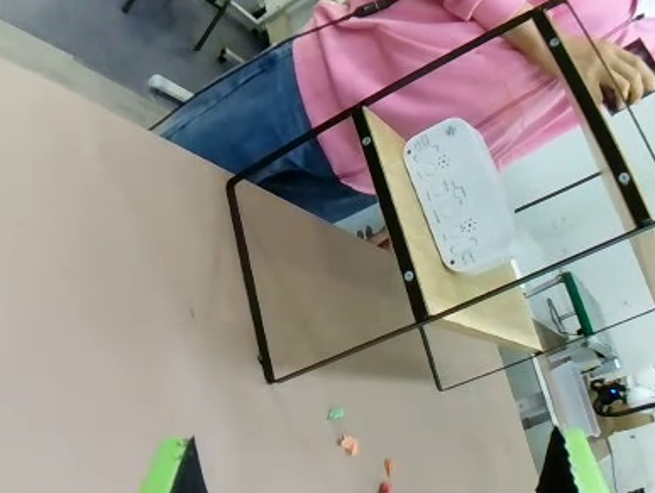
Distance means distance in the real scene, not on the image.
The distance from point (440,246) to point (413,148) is 102mm.
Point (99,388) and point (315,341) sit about 296mm from each other.
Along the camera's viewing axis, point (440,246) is 538mm out.
